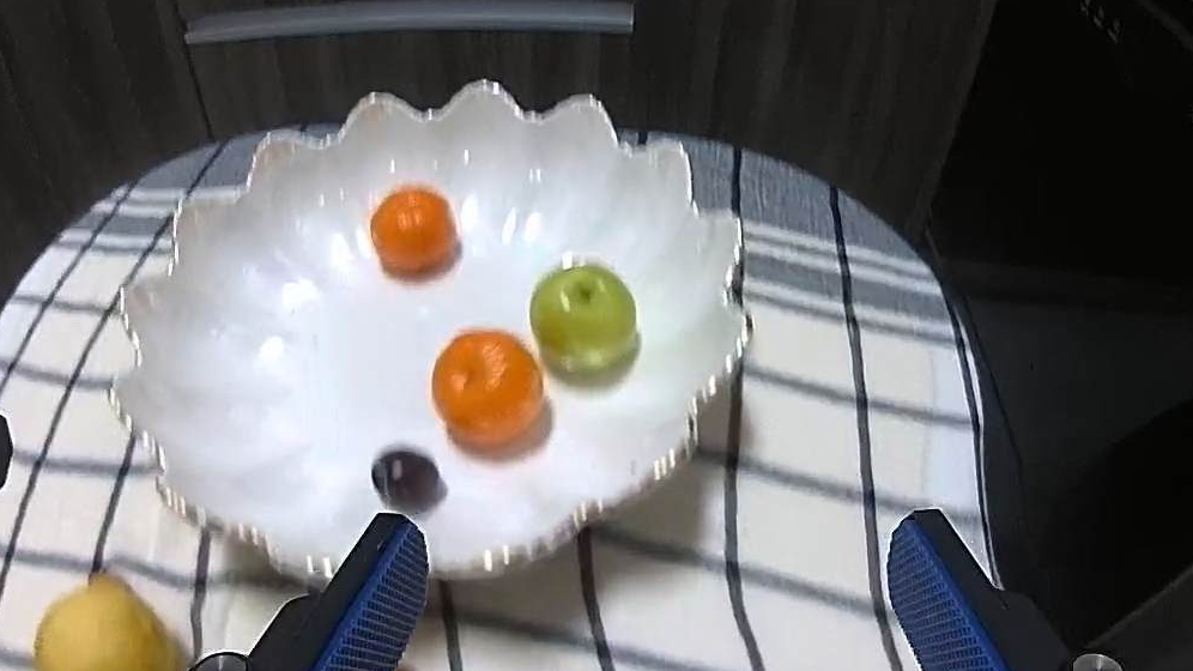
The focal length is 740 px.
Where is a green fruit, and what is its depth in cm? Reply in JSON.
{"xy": [582, 312], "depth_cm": 31.8}
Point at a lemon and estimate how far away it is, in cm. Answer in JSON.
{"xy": [103, 647], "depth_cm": 18.7}
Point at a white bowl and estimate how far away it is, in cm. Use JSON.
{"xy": [283, 355], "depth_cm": 33.9}
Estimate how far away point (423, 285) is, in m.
0.379
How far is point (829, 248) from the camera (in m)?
0.429
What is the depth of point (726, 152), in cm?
49.2
